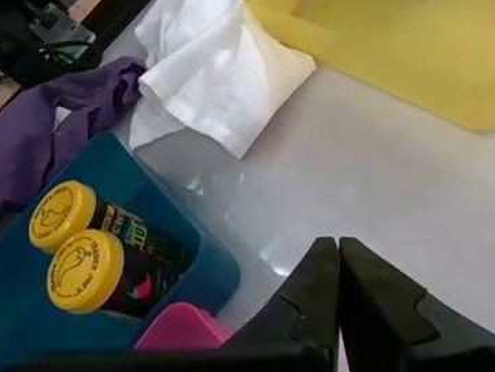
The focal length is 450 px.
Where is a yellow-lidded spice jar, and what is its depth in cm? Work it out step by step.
Position in the image: (103, 275)
Opposite edges: (54, 256), (154, 304)
Apparent size = sqrt((154 - 54)**2 + (304 - 256)**2) = 111 px
Actual size ~ 6.7 cm
Distance = focal length * actual size / apparent size = 450 * 6.7 / 111 = 27.2 cm
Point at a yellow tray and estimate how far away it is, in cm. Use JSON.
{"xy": [453, 41], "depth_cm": 36.2}
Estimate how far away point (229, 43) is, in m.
0.40
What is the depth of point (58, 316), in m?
0.41
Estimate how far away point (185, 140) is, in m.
0.45
